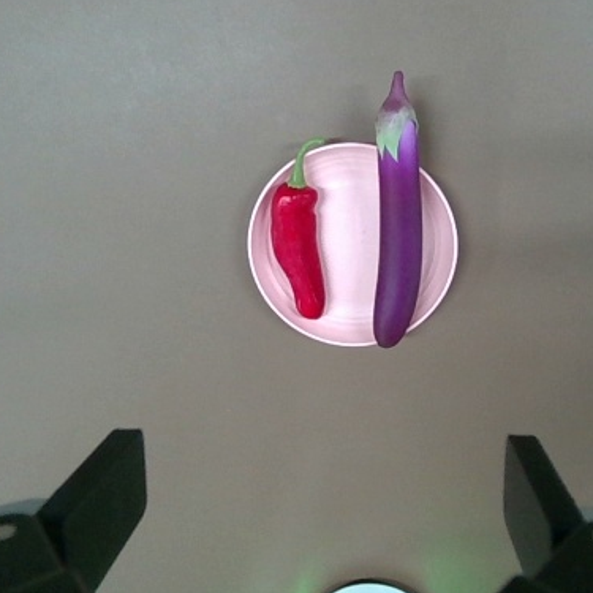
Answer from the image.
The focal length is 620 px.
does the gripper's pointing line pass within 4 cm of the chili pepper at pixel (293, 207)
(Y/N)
N
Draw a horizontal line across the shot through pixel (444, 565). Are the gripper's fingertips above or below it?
In the shot, the gripper's fingertips are above pixel (444, 565).
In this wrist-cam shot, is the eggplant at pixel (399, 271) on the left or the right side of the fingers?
My answer: right.
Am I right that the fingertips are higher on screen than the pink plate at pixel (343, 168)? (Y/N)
N.
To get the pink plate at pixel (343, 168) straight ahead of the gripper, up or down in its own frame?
Shift up.
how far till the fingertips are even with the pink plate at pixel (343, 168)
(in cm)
42.8 cm in the pointing direction.
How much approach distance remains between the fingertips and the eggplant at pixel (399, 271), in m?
Roughly 0.379 m.
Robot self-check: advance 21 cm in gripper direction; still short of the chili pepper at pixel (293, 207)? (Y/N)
Y
